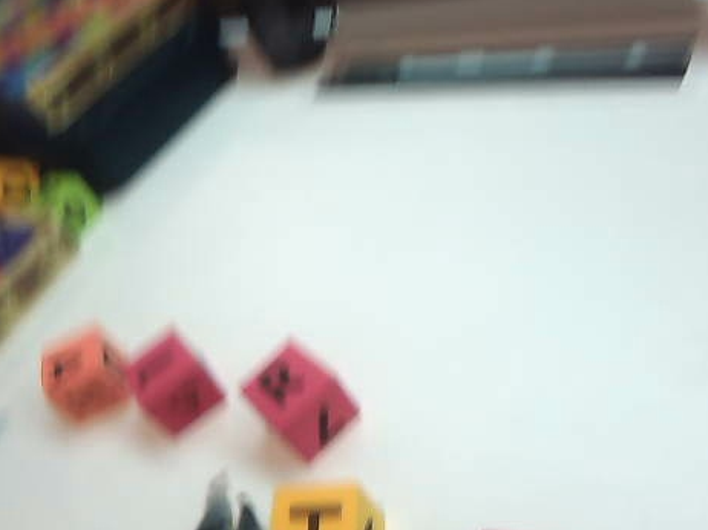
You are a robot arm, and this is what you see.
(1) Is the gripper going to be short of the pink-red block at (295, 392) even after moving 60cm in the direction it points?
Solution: no
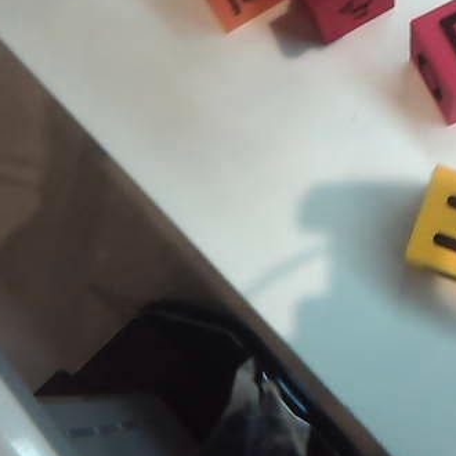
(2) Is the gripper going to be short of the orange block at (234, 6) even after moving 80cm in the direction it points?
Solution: no
